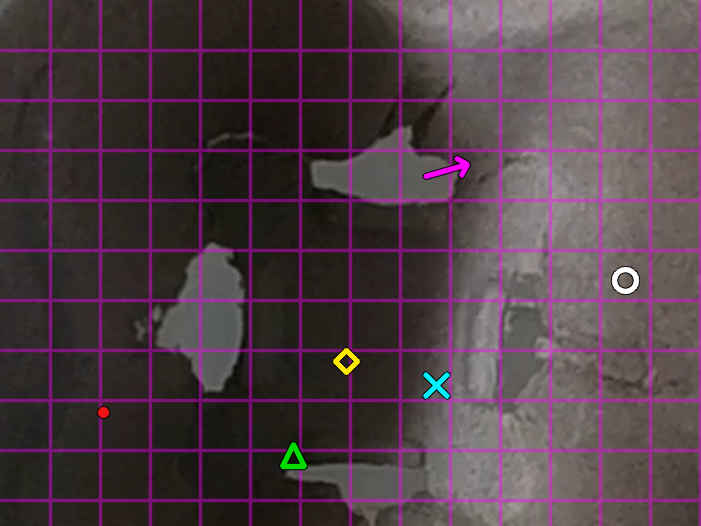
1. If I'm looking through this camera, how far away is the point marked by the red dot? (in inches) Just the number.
4.0
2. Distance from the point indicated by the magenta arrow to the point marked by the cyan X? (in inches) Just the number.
1.2
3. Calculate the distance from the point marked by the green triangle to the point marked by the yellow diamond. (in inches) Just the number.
0.6
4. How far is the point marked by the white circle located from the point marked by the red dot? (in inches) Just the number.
2.8
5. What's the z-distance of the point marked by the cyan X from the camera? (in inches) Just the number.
4.2
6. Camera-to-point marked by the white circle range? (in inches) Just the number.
4.0
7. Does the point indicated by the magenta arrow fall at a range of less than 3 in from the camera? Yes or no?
No.
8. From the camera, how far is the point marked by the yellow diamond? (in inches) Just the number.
4.2
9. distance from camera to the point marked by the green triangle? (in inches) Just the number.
4.1
